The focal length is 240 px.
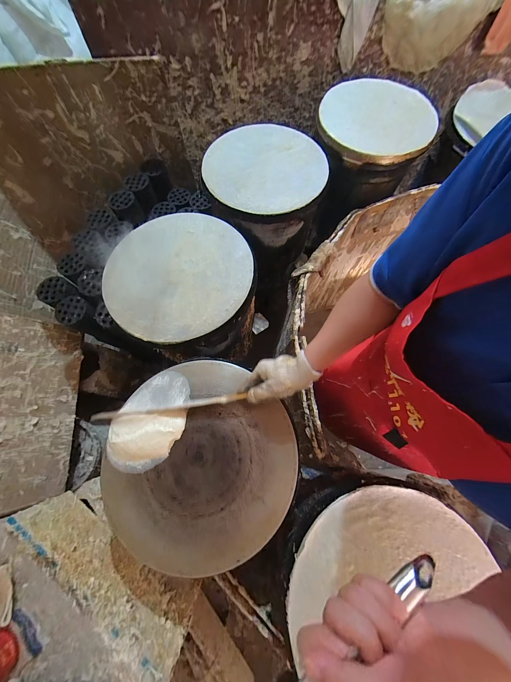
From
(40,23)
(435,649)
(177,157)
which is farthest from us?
(40,23)

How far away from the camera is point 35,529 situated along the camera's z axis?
484 mm

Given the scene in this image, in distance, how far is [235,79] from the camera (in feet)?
3.41

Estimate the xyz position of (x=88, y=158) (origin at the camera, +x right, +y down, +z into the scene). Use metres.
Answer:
(-0.716, -0.783, 1.013)

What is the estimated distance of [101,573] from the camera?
0.49 m

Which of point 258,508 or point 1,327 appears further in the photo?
point 1,327

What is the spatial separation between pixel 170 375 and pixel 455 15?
1586 mm

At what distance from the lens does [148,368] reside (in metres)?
1.40

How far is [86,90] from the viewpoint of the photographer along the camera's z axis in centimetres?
80.2

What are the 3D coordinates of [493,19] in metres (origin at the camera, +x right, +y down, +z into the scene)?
(0.867, -1.173, 0.861)

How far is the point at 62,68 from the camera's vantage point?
0.74 metres

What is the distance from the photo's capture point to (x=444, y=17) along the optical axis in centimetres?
85.5

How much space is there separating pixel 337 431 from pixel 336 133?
0.98 m

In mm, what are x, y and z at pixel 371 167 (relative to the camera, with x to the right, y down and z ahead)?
(389, -580, 788)

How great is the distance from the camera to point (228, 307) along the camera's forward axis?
0.57m

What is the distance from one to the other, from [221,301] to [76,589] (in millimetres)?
621

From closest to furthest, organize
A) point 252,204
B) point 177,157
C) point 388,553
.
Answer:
1. point 388,553
2. point 252,204
3. point 177,157

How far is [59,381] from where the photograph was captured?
2.849 ft

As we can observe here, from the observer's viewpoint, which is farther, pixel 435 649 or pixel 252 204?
pixel 252 204

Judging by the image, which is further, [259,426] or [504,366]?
[259,426]

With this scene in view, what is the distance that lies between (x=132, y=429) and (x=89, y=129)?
1.16 meters

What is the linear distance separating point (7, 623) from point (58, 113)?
140.1 centimetres

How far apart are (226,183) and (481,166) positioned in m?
0.68
